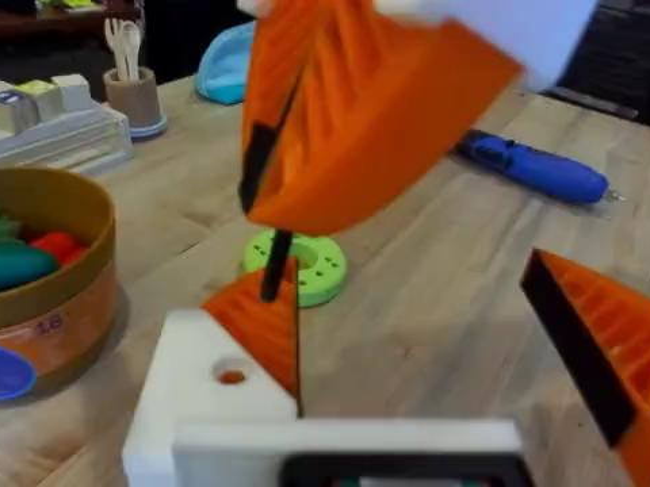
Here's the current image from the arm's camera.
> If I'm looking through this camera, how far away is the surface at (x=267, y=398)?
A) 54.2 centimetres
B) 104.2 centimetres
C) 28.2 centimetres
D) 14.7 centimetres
D
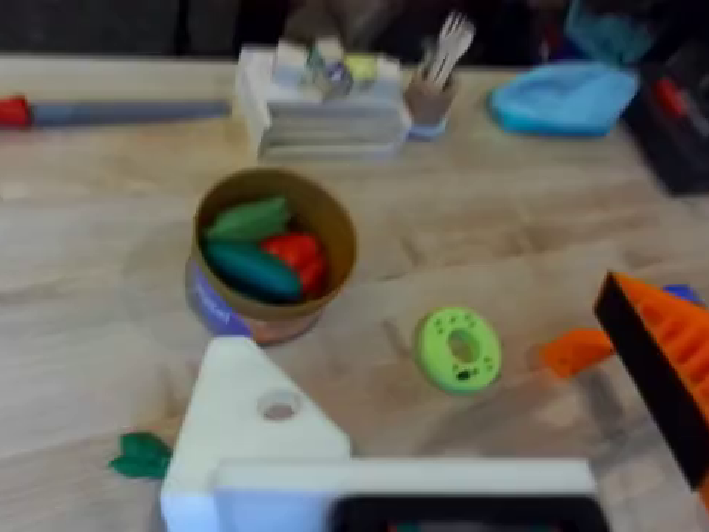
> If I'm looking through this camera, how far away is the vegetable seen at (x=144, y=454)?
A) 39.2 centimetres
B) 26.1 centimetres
A
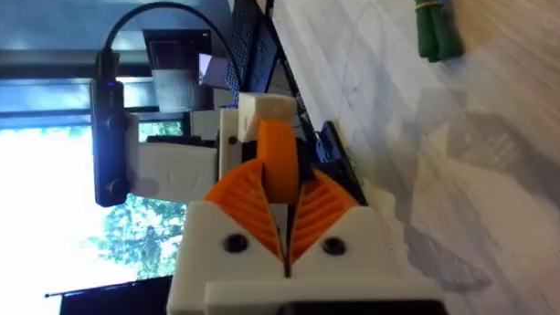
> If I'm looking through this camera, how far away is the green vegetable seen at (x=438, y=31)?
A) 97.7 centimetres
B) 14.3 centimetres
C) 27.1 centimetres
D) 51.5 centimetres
C
